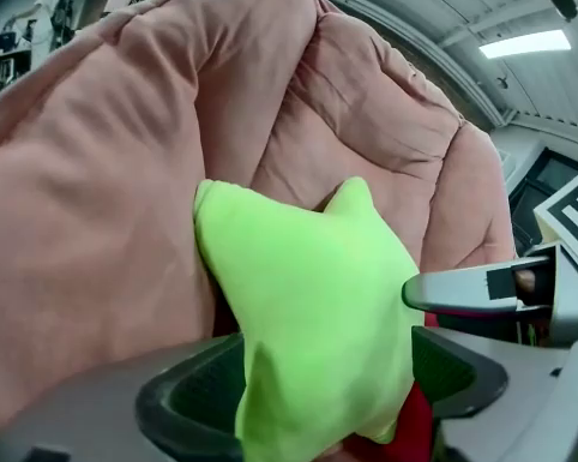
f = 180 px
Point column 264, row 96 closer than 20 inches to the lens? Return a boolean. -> True
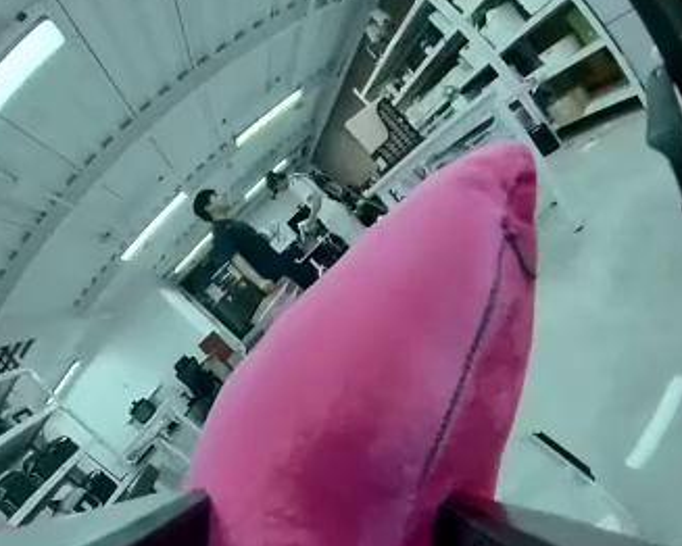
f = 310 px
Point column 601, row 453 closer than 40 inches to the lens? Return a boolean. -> True
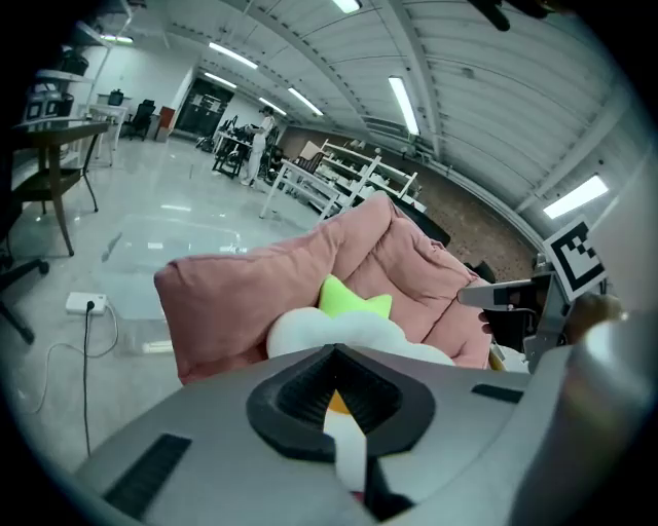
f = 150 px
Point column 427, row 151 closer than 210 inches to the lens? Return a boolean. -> True
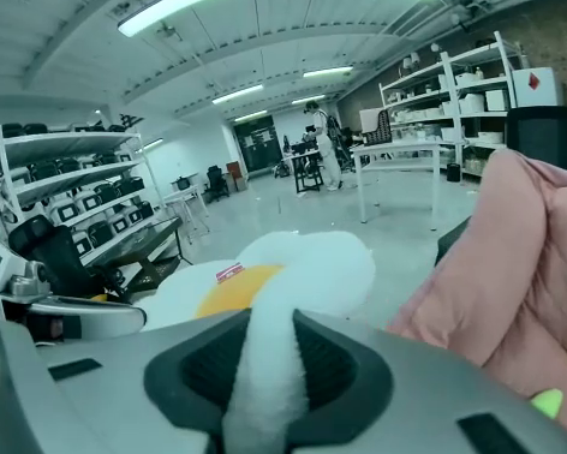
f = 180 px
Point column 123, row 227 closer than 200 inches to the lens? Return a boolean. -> True
